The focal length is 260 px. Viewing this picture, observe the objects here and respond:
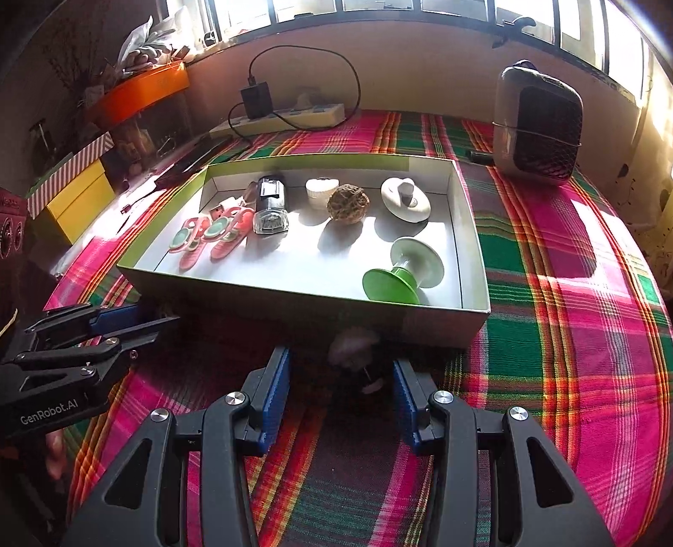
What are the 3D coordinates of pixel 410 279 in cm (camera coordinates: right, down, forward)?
(3.6, 0.3, 12.4)

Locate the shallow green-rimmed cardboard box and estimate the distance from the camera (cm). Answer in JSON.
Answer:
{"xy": [473, 235], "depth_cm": 12.9}

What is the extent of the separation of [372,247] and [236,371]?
0.380 ft

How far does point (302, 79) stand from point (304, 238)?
0.433m

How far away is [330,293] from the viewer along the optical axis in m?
0.155

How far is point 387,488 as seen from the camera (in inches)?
3.26

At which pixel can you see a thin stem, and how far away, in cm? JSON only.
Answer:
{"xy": [354, 344], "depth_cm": 11.0}

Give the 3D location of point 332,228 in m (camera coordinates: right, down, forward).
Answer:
(-0.003, -0.033, 0.192)

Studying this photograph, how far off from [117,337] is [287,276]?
0.365ft

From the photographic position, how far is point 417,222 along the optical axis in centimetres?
18.2

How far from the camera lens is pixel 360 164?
20.8 centimetres

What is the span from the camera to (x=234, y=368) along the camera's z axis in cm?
12.9

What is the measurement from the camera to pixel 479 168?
25.0 cm

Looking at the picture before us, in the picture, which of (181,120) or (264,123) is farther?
(181,120)

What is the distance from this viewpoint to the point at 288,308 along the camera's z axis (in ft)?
0.401

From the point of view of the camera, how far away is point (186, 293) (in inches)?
5.56

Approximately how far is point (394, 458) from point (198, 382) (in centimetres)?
11.1

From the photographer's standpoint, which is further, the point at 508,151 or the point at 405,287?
the point at 508,151

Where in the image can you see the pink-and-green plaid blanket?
(571,329)
